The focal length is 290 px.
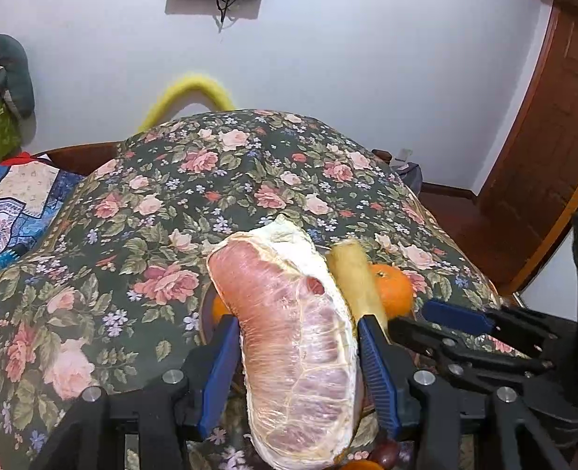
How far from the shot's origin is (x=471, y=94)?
146.8 centimetres

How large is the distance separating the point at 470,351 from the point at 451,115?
1931mm

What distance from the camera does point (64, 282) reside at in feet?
0.689

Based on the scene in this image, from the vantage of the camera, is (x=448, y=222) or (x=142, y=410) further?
(x=448, y=222)

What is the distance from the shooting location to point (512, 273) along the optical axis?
4.769ft

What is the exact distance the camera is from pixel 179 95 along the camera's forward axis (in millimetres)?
1157

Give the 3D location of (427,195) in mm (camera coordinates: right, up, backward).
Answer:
(1022, 304, -1956)

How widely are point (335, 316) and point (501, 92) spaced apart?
2.300 metres

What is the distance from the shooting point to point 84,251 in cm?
30.7

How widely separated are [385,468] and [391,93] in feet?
5.452

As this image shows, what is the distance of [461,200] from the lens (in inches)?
79.67

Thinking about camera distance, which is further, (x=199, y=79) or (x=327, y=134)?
(x=199, y=79)

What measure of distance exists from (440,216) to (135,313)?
1.956 meters

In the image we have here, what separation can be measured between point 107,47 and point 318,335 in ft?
4.779

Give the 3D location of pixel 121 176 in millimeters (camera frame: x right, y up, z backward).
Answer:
(-294, 106, -440)

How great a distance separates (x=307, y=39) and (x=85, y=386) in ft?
4.731

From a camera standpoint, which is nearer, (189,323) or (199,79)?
(189,323)

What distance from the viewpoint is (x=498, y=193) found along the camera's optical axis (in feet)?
5.807

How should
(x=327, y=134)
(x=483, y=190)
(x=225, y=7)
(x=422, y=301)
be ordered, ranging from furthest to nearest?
(x=483, y=190), (x=225, y=7), (x=327, y=134), (x=422, y=301)

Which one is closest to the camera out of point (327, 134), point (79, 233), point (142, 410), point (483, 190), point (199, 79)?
point (142, 410)

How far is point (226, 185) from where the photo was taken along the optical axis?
415 mm

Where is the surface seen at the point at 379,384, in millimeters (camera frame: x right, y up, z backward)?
(28, -46, -78)

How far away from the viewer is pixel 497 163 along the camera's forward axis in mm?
1755
